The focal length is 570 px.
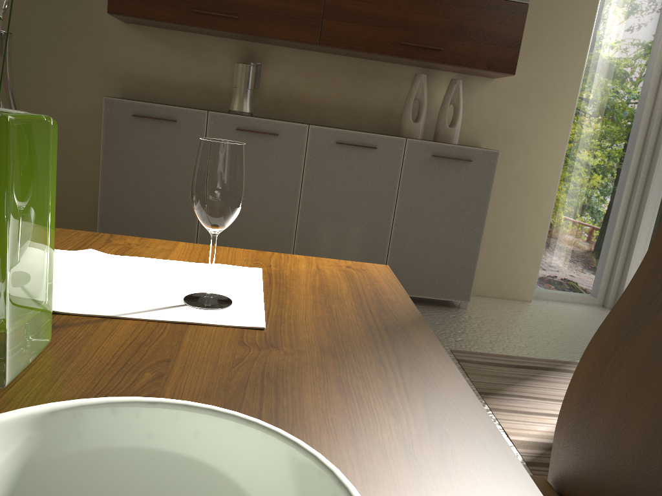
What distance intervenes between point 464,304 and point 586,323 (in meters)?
0.83

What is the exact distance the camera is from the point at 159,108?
10.6ft

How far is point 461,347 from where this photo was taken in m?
3.00

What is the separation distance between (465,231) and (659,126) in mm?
1608

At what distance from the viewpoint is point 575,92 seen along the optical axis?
3739mm

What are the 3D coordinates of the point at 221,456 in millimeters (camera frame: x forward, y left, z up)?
(329, 63, -120)

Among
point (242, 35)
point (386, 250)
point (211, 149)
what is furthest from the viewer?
point (386, 250)

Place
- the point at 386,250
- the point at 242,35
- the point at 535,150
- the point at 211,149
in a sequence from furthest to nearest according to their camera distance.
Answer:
the point at 535,150 → the point at 386,250 → the point at 242,35 → the point at 211,149

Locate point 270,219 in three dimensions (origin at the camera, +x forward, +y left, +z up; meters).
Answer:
(3.43, 0.36, 0.17)

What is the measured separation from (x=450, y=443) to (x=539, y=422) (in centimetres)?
196

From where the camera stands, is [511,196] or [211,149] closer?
[211,149]

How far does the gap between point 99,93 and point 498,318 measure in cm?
283

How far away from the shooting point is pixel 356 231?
3489mm

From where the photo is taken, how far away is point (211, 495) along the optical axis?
33 centimetres

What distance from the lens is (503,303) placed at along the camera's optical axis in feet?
12.9

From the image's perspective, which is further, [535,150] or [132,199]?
[535,150]

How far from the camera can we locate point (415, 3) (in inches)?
126

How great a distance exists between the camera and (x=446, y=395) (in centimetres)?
65

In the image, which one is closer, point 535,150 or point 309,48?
point 309,48

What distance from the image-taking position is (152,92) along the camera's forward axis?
3.53 metres

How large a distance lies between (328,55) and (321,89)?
8.3 inches

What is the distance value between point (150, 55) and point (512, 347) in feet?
8.92

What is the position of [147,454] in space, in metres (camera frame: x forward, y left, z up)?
(0.33, 0.11, -0.12)
